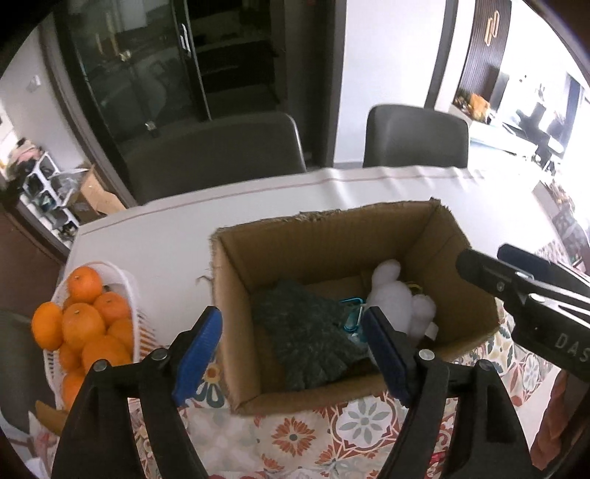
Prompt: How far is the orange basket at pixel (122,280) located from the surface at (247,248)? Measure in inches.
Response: 7.8 inches.

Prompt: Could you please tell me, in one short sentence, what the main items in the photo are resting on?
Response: They are on a table covered with a patterned cloth.

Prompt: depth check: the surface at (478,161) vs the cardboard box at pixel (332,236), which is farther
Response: The surface at (478,161).

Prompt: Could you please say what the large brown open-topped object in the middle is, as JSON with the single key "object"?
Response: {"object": "cardboard box"}

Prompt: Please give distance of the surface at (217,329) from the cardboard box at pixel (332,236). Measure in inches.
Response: 5.8 inches.

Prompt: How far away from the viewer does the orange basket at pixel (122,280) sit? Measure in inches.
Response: 9.7 inches.

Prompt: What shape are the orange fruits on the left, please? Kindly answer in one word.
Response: Round

